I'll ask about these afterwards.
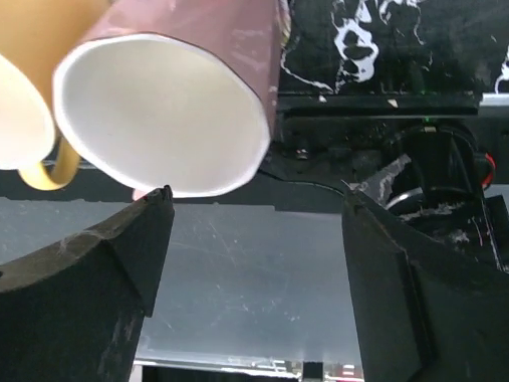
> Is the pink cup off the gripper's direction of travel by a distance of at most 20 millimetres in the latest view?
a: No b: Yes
a
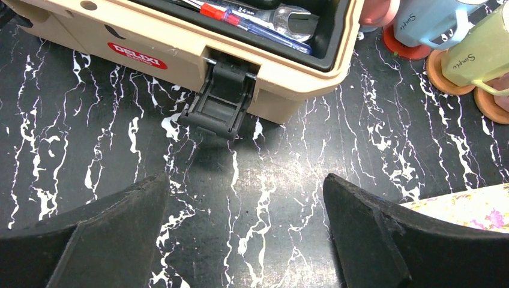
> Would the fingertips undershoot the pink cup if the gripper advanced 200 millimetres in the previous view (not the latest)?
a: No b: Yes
a
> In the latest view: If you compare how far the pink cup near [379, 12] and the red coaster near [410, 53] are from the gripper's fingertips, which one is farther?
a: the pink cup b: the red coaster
b
